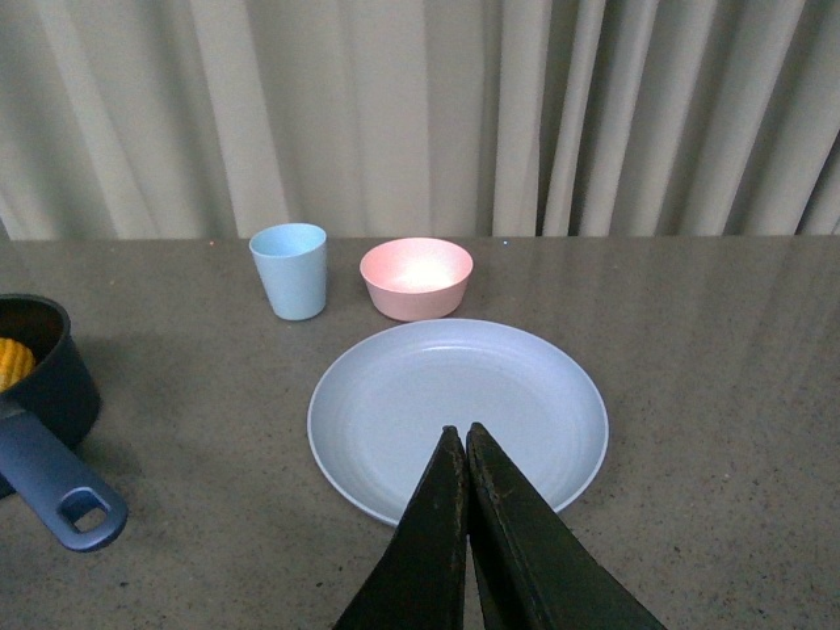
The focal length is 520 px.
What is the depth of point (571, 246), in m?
0.696
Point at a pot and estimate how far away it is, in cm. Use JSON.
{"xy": [50, 407], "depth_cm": 37.7}
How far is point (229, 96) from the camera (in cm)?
61.1
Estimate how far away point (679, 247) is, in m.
0.692
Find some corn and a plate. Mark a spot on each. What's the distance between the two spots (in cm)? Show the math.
Corn: pixel (16, 357), depth ≈ 44.1 cm
Plate: pixel (421, 377), depth ≈ 46.1 cm
Gap across the image ≈ 34.6 cm
Depth gap = 46.1 - 44.1 = 2.0 cm
Straight-line distance = √(gap across the image² + depth gap²) = √(34.6² + 2.0²) = 34.7 cm
